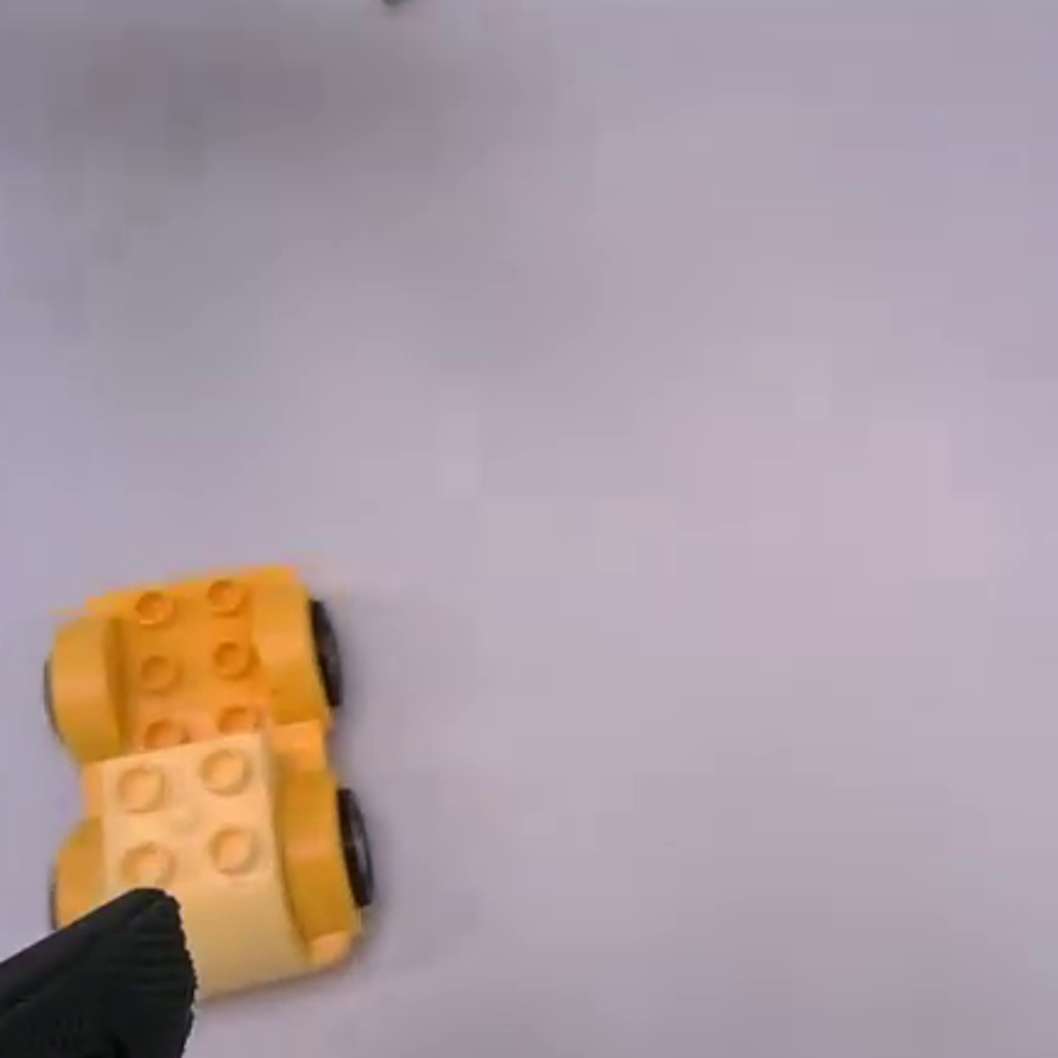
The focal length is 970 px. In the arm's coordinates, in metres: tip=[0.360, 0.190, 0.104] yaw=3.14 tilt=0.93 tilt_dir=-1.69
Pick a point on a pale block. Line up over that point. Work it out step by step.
Pale block: at (202, 848)
Where the gripper would land: (555, 1014)
Error right in the image ~ -0.072 m
Error up in the image ~ 0.028 m
Image right, in the arm's axes = (cos(yaw), sin(yaw)) = (cos(3.14), sin(3.14)) = (-1.000, 0.002)
Image up, in the arm's axes = (-sin(yaw), cos(yaw)) = (-0.002, -1.000)
Move = error right * image right + error up * image up = -0.072 * (-1.000, 0.002) + 0.028 * (-0.002, -1.000) = (0.072, -0.028) m
Goal = tip + move = (0.360, 0.190) + (0.072, -0.028) = (0.432, 0.162) m
Distance to move = sqrt(0.072**2 + (-0.028)**2) = 0.077 m
Lined up already (within 0.02 m)? 0.077 >= 0.02, so no
